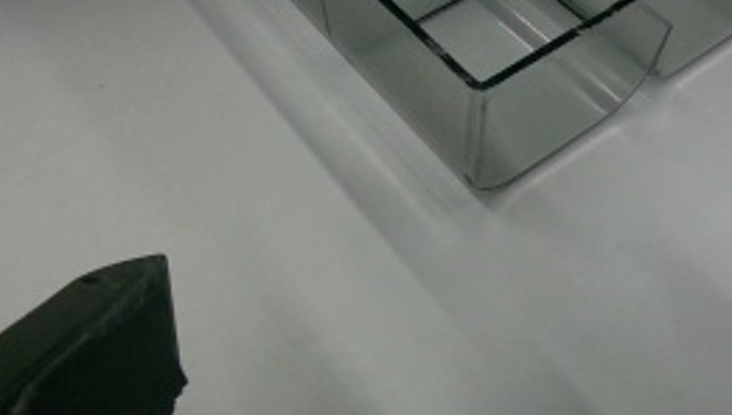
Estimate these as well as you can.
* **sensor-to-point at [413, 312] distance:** 138 millimeters
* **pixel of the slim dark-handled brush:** Not in the image
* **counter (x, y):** [284, 326]
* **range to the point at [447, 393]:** 128 millimeters
